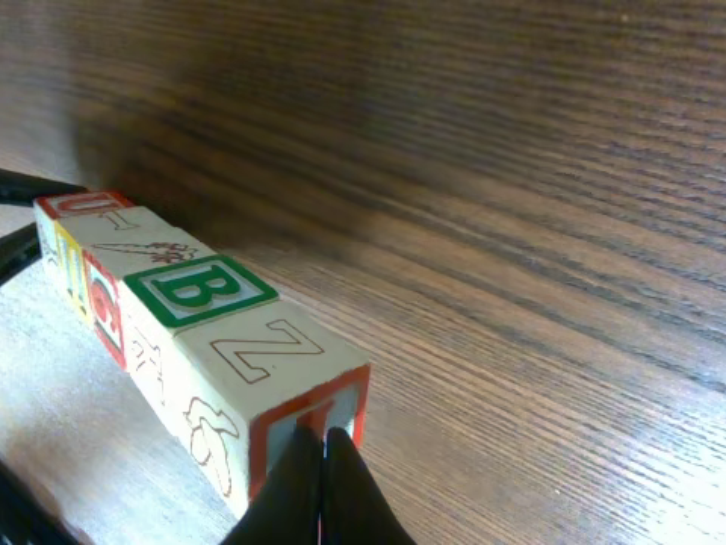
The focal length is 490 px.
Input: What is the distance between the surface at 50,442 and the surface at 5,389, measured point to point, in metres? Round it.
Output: Around 0.06 metres.
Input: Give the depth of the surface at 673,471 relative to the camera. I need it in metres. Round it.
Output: Looks like 0.12 metres.
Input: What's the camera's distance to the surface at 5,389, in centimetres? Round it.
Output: That's 33 centimetres.
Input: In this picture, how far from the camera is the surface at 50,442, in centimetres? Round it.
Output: 32 centimetres from the camera.
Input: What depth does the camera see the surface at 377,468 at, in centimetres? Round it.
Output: Close to 17 centimetres.
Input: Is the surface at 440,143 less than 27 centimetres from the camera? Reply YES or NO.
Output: YES
